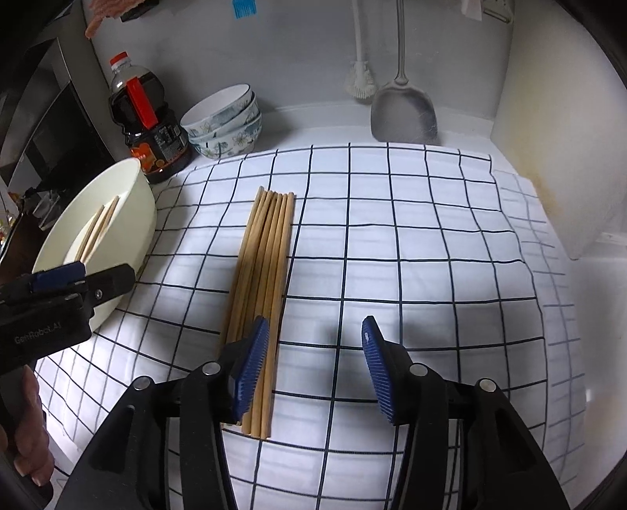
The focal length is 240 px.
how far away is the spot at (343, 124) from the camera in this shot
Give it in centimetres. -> 35.0 centimetres.
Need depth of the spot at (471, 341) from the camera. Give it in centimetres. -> 15.3 centimetres.
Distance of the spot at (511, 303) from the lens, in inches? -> 6.2 inches.
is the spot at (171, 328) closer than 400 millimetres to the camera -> Yes.
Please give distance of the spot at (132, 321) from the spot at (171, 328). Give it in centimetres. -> 6.2 centimetres.
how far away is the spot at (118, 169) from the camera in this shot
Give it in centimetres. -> 27.6 centimetres.
